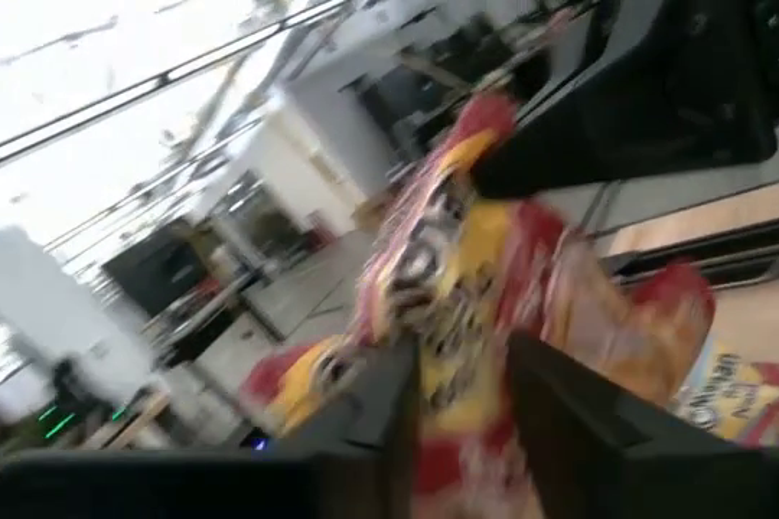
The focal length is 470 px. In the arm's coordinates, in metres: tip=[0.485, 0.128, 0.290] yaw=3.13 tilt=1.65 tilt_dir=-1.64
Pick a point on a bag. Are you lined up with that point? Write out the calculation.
Bag: at (478, 289)
Going straight down, the gripper lands at: (459, 345)
Offset right in the image ≈ 0.011 m
Offset up in the image ≈ 0.013 m
Image right, in the arm's axes = (cos(yaw), sin(yaw)) = (cos(3.13), sin(3.13)) = (-1.000, 0.012)
Image up, in the arm's axes = (-sin(yaw), cos(yaw)) = (-0.012, -1.000)
Move = offset right * image right + offset up * image up = 0.011 * (-1.000, 0.012) + 0.013 * (-0.012, -1.000) = (-0.011, -0.013) m
Target = tip + move = (0.485, 0.128) + (-0.011, -0.013) = (0.474, 0.115) m
Distance to move = sqrt((-0.011)^2 + (-0.013)^2) = 0.017 m
Lined up (within 0.02 m)? 0.017 < 0.02, so yes
